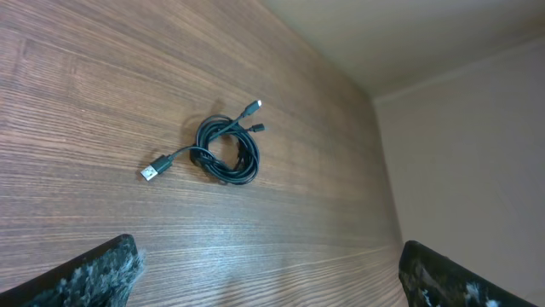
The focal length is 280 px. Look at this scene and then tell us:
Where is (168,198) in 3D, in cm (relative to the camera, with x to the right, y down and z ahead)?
(-11.2, 4.7, 29.6)

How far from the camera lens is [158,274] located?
10.53 inches

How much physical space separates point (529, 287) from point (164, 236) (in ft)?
2.823

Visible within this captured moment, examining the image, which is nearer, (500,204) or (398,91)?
(500,204)

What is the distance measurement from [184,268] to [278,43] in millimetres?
462

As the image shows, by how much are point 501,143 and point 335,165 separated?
1.625ft

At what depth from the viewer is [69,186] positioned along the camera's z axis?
0.753 ft

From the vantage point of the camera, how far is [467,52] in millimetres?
793

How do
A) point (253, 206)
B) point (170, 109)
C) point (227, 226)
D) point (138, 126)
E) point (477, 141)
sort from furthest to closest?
point (477, 141) → point (253, 206) → point (227, 226) → point (170, 109) → point (138, 126)

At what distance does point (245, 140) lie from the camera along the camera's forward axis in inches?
14.92

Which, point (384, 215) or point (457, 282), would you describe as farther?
point (384, 215)

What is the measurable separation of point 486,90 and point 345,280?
0.689m

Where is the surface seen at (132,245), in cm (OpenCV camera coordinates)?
(-4.8, 3.1, 9.3)

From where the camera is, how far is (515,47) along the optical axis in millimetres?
755

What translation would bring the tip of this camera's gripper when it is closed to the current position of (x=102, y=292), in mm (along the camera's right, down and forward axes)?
(-49, 7, -16)

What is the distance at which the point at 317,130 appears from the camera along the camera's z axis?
1.985 ft

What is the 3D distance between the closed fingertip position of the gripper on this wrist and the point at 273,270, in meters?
0.323

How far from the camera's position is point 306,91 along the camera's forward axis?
0.613 m

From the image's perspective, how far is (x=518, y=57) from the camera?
75.4 cm

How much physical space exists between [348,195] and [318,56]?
0.365 metres

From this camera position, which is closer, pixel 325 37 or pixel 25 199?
pixel 25 199

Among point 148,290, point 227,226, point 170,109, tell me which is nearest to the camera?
point 148,290

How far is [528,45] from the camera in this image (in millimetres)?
742

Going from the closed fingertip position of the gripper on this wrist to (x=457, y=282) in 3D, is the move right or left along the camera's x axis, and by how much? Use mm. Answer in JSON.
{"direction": "right", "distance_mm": 47}

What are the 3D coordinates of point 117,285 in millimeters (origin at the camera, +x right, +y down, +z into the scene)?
(-48, 40, 84)

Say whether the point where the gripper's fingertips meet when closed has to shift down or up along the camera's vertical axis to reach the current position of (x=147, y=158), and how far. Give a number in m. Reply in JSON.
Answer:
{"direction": "up", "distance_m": 0.030}

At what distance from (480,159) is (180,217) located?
835 mm
